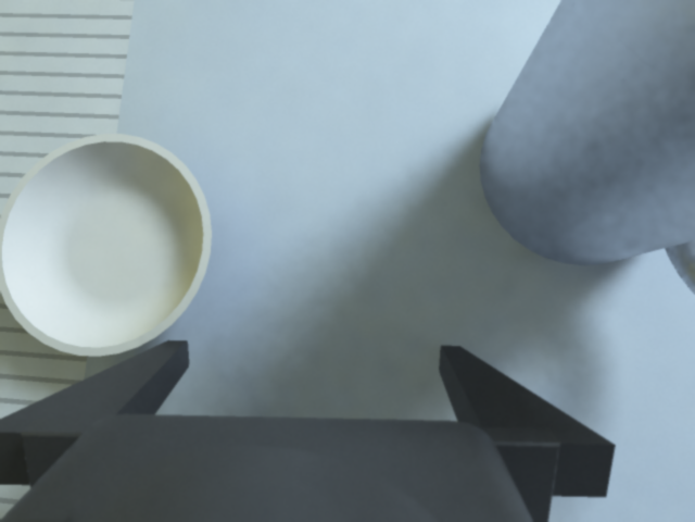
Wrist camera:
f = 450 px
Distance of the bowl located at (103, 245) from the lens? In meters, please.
about 0.174 metres

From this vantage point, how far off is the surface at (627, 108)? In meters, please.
about 0.081 metres

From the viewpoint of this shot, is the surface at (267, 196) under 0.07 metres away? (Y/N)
N

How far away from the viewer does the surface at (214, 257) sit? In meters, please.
about 0.174 metres

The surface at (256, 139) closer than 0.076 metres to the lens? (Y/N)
N

